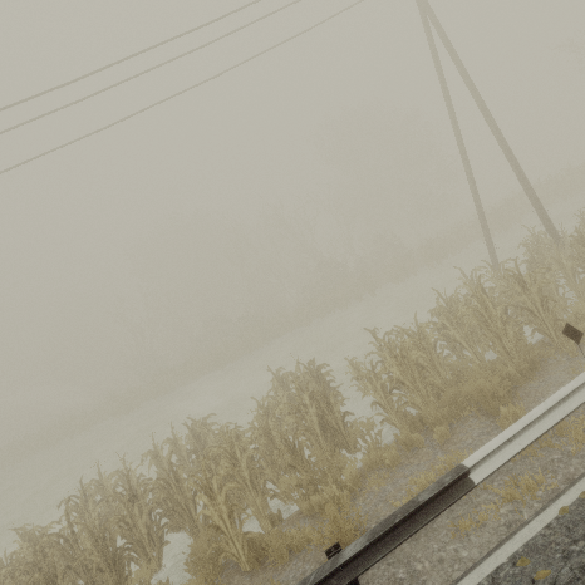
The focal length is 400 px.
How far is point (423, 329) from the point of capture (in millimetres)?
8618

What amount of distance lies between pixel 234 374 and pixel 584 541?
938 inches

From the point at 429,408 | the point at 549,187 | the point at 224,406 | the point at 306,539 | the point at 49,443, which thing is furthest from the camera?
the point at 49,443

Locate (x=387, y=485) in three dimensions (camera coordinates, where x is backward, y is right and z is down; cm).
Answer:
(-686, 155, 309)

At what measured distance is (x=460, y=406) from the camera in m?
7.76

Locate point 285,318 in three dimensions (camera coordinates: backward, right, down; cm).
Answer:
(-3068, -50, 182)

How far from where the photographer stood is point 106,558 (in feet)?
25.8

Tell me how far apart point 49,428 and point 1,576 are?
114 ft

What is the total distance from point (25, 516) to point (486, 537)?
21.4m

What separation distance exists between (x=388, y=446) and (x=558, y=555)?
13.0 ft

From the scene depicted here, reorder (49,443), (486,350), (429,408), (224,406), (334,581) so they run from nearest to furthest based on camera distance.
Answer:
(334,581) → (429,408) → (486,350) → (224,406) → (49,443)

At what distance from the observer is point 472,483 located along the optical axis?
15.6ft

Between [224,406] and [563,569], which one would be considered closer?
[563,569]

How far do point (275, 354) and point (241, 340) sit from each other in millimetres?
4941

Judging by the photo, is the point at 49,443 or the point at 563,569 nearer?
the point at 563,569

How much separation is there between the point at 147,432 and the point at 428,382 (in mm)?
19494

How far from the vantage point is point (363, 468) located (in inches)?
307

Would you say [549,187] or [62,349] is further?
[62,349]

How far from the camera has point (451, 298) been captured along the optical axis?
10325 mm

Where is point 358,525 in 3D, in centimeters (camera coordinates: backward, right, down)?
(-631, 98, 341)
